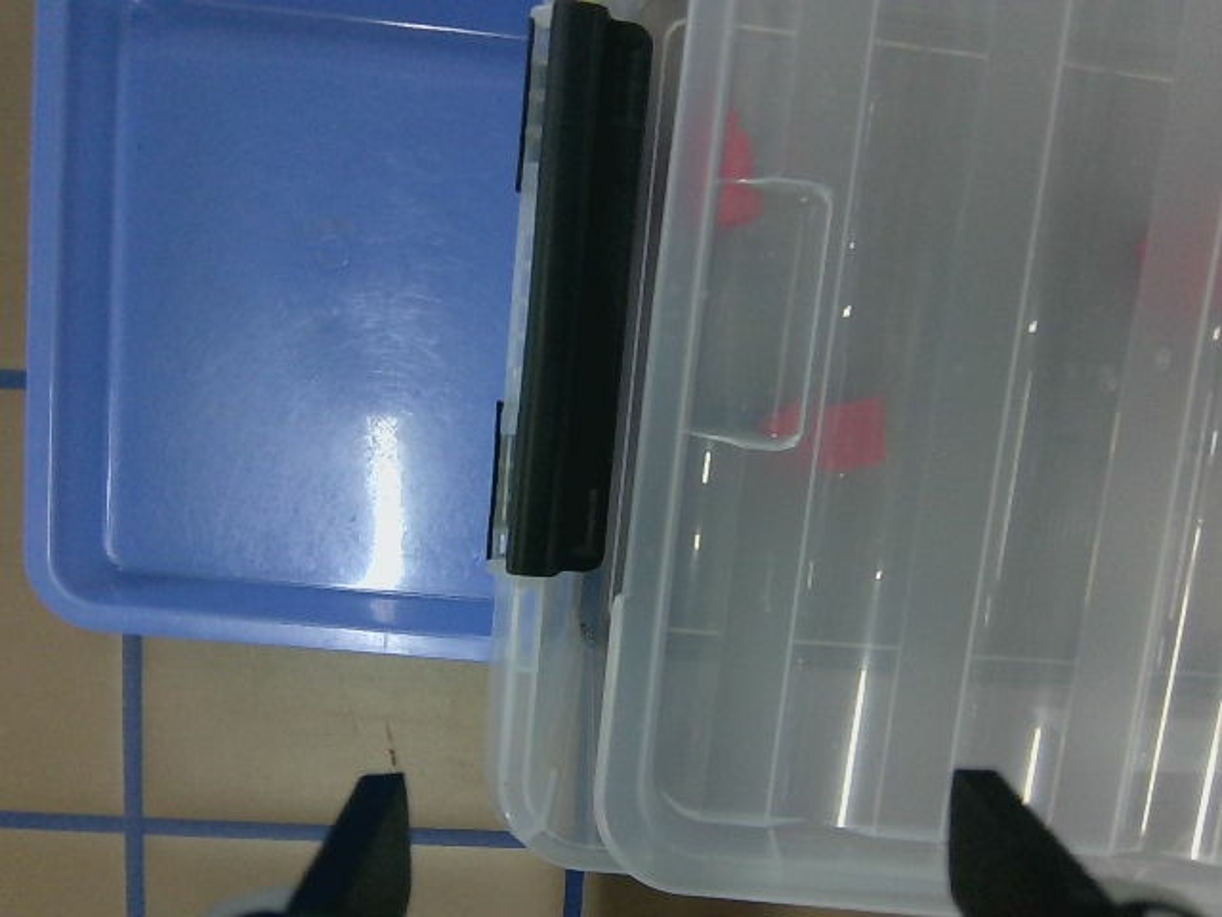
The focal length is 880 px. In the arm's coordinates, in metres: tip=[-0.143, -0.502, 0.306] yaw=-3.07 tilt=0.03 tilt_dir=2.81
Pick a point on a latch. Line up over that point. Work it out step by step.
Latch: pixel (562, 289)
Going straight down, the gripper lands at: (625, 505)
Gap right in the picture ≈ -0.025 m
Gap up in the picture ≈ 0.097 m
Picture right, in the arm's axes = (cos(yaw), sin(yaw)) = (cos(-3.07), sin(-3.07)) = (-0.997, -0.072)
Picture up, in the arm's axes = (-sin(yaw), cos(yaw)) = (0.072, -0.997)
Move = gap right × picture right + gap up × picture up = -0.025 × (-0.997, -0.072) + 0.097 × (0.072, -0.997) = (0.032, -0.095) m
New position = tip + move = (-0.143, -0.502) + (0.032, -0.095) = (-0.111, -0.597) m
Distance to move = √(0.032² + (-0.095)²) = 0.100 m
Lined up before the move (within 0.02 m)? 0.100 ≥ 0.02, so no
